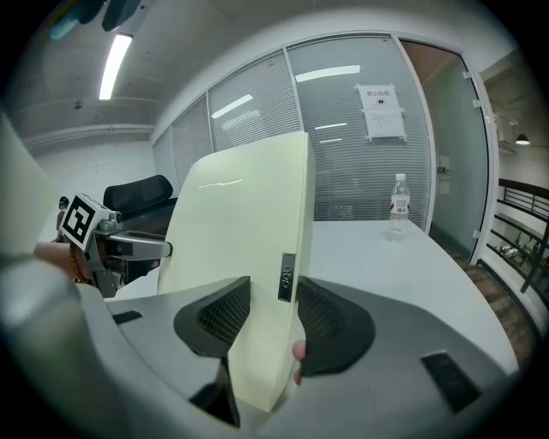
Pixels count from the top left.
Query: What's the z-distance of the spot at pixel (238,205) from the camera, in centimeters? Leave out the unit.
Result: 12.7
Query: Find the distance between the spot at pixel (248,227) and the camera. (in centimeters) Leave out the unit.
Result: 11.9
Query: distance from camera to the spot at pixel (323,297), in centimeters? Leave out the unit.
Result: 6.5
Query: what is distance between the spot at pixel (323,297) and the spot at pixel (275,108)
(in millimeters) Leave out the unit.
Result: 1415
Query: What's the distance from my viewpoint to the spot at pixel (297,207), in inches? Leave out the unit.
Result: 4.3
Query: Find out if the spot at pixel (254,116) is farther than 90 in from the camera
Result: no
